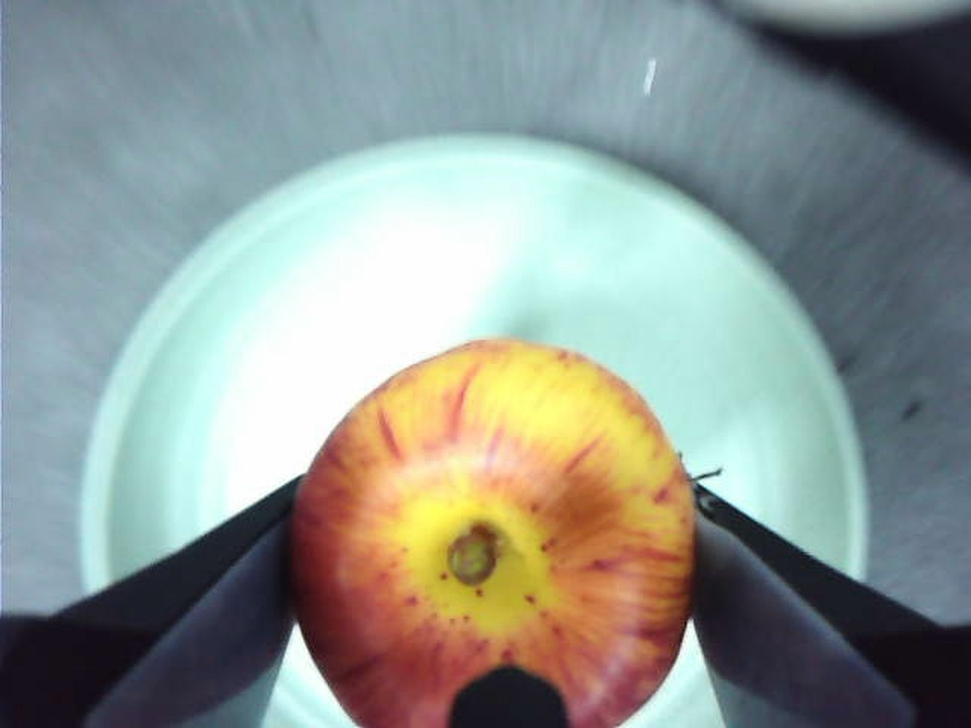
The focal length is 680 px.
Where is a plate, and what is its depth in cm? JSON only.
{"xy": [396, 254], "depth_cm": 19.7}
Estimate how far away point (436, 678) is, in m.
0.096
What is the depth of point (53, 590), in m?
0.201
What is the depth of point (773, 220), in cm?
20.7
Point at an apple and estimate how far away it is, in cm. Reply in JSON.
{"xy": [493, 514], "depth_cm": 9.8}
